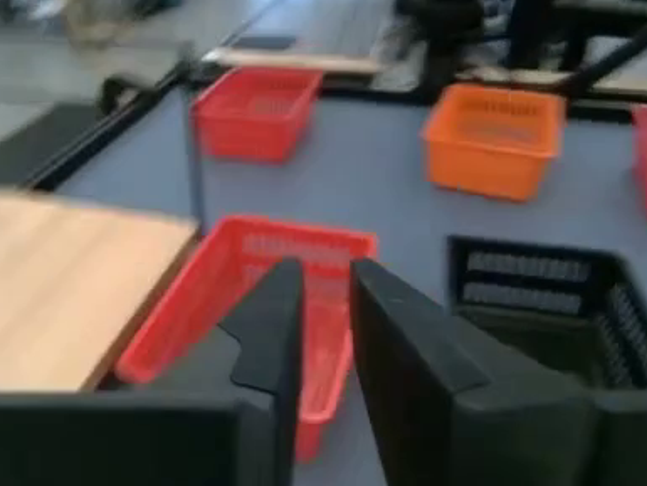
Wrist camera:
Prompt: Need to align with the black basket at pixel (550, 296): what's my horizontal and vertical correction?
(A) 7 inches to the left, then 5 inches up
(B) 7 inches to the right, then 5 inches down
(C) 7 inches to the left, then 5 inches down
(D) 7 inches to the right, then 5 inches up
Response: (B) 7 inches to the right, then 5 inches down

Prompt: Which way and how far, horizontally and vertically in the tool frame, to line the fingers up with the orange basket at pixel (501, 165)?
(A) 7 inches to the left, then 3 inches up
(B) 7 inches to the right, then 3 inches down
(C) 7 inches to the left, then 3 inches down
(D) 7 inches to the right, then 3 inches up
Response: (B) 7 inches to the right, then 3 inches down

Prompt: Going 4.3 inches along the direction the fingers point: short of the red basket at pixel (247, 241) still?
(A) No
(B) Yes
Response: (B) Yes

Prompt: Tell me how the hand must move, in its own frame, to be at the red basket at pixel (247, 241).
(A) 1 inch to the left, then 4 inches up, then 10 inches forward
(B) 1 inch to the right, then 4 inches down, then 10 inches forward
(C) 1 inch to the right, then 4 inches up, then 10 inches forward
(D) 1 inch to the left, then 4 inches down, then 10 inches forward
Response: (D) 1 inch to the left, then 4 inches down, then 10 inches forward

